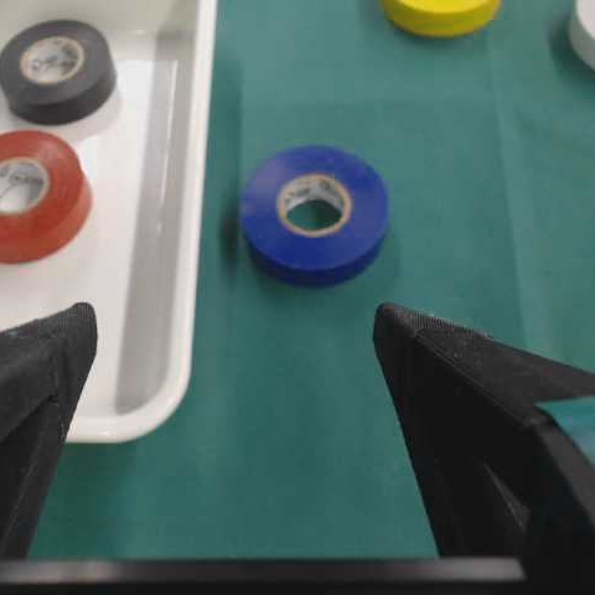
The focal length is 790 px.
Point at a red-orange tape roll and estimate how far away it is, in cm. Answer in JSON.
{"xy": [19, 195], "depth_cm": 43.4}
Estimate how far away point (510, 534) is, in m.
0.12
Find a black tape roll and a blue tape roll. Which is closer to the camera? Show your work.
Black tape roll: at (55, 68), depth: about 47.8 cm
Blue tape roll: at (325, 257), depth: about 38.6 cm
Compare the depths: 38.6 < 47.8
Answer: blue tape roll
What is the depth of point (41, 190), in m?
0.43
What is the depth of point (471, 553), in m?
0.12
